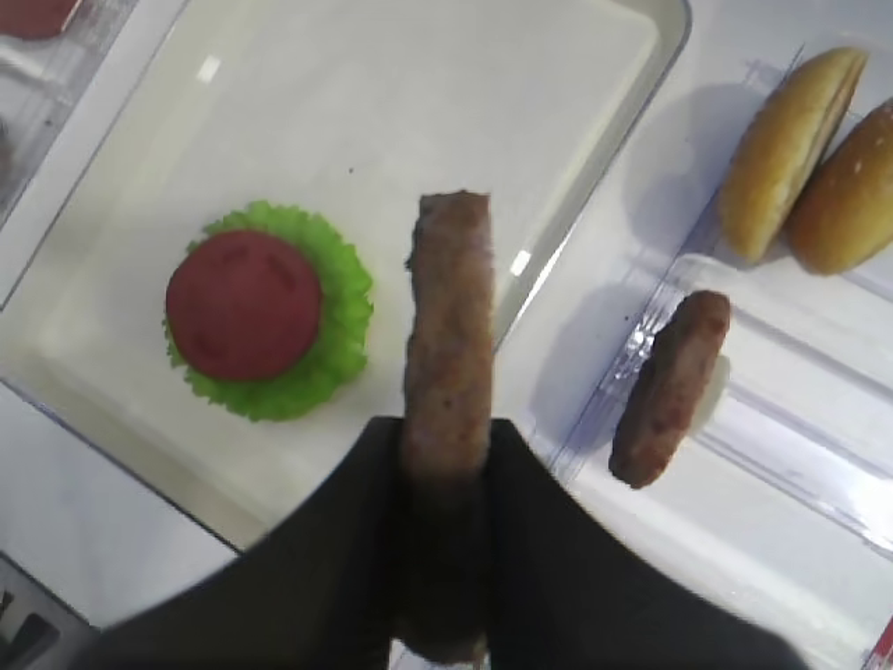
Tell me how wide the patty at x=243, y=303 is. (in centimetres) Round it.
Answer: Roughly 8cm.
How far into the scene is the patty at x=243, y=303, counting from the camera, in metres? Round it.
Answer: Roughly 0.36m.
